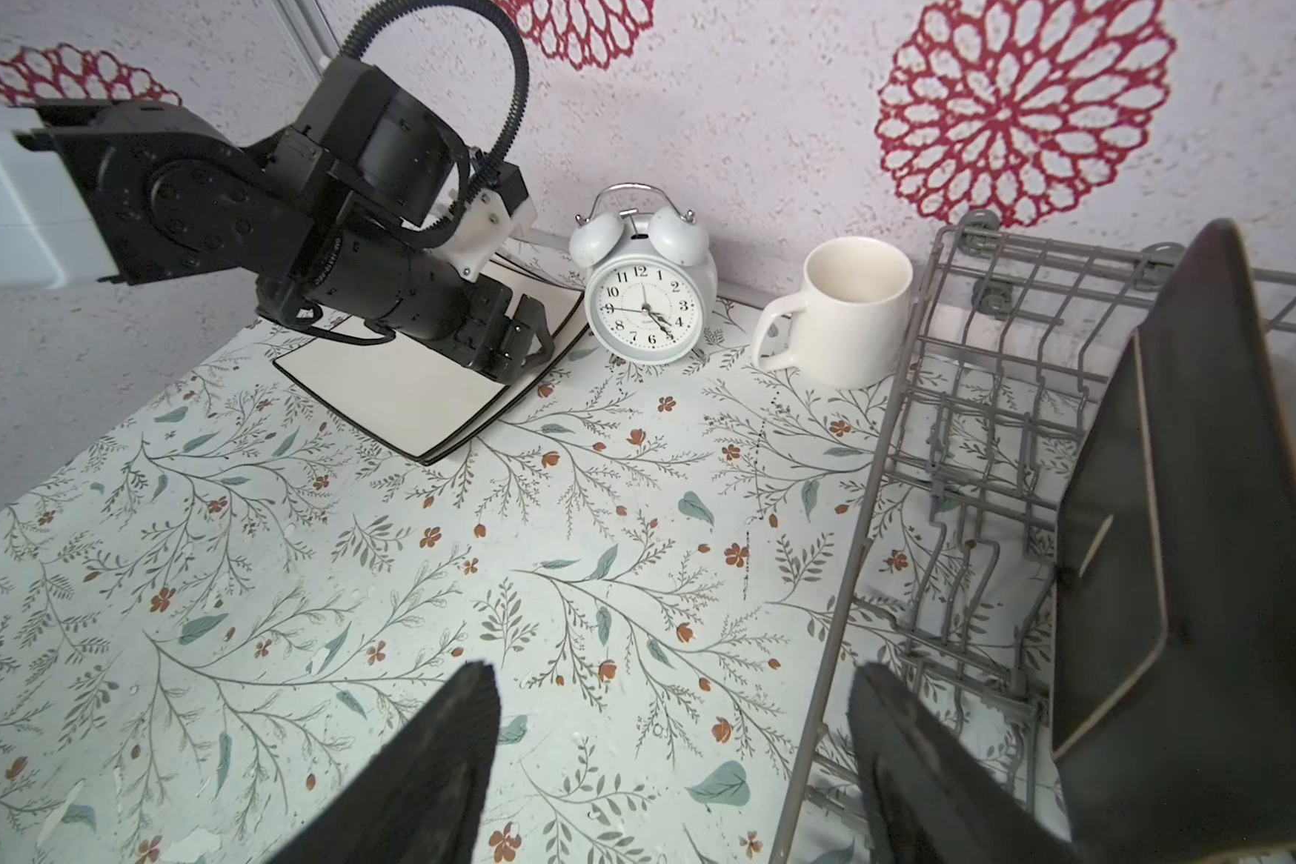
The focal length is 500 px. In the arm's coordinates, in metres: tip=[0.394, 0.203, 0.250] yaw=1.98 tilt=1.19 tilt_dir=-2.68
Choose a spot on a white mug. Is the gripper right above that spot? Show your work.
White mug: at (851, 306)
Where the gripper would land: (733, 818)
Gap right in the image ≈ 0.109 m
Gap up in the image ≈ 0.269 m
Image right, in the arm's axes = (cos(yaw), sin(yaw)) = (cos(1.98), sin(1.98)) = (-0.398, 0.917)
Image up, in the arm's axes = (-sin(yaw), cos(yaw)) = (-0.917, -0.398)
Move = gap right × image right + gap up × image up = 0.109 × (-0.398, 0.917) + 0.269 × (-0.917, -0.398) = (-0.290, -0.007) m
New position = tip + move = (0.394, 0.203) + (-0.290, -0.007) = (0.104, 0.196) m
Distance to move = √((-0.290)² + (-0.007)²) = 0.290 m
Lined up (within 0.02 m)? 0.290 ≥ 0.02, so no
